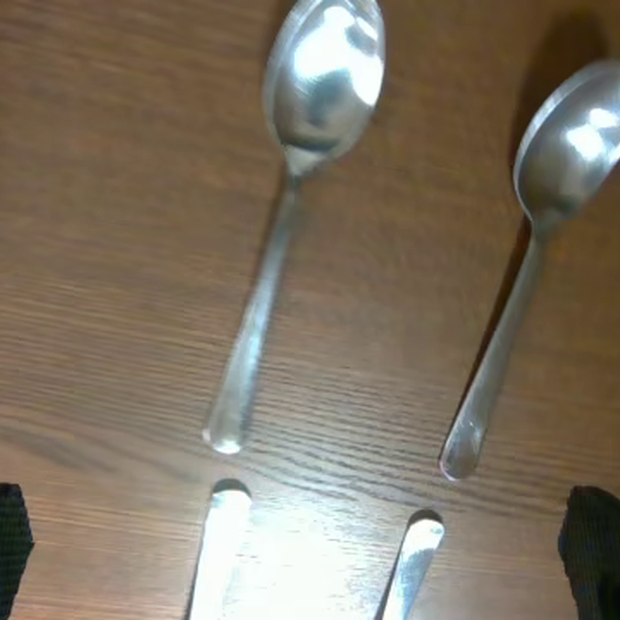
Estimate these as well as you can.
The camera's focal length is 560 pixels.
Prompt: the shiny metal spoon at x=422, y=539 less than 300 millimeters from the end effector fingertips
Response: yes

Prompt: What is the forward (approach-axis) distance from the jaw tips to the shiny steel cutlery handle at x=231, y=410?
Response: approx. 137 millimeters

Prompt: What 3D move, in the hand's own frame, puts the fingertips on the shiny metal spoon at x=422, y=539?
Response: right: 66 millimeters, down: 150 millimeters and forward: 134 millimeters

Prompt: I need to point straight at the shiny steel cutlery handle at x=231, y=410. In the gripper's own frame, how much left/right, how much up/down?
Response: left: 27 millimeters and down: 75 millimeters

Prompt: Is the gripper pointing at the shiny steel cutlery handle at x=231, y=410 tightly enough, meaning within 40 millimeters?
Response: no

